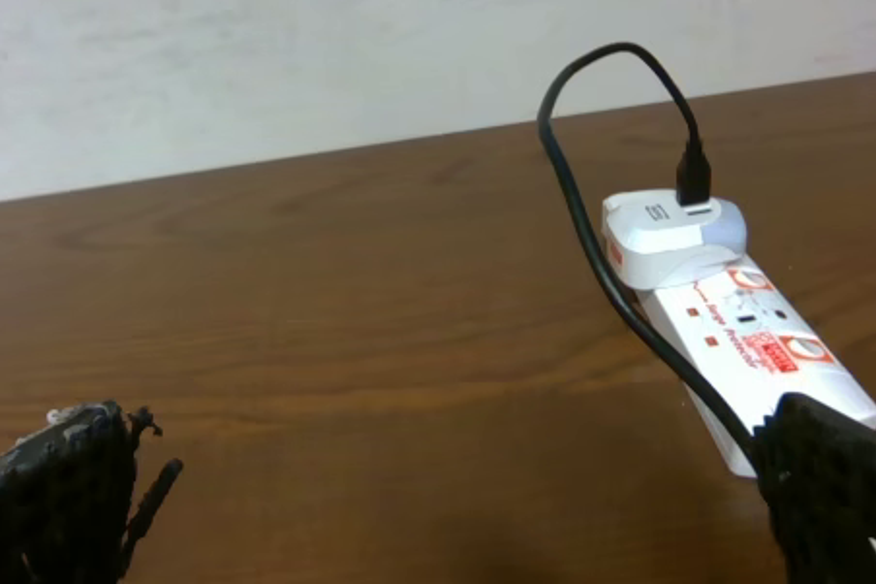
Could you tell me the width of the white adapter at (x=671, y=243)? Answer in a sentence. Answer: It measures about 51 mm.
Along whichever side is longest, how long is the white adapter at (x=671, y=243)? Tell me briefly. Answer: Estimated 73 mm.
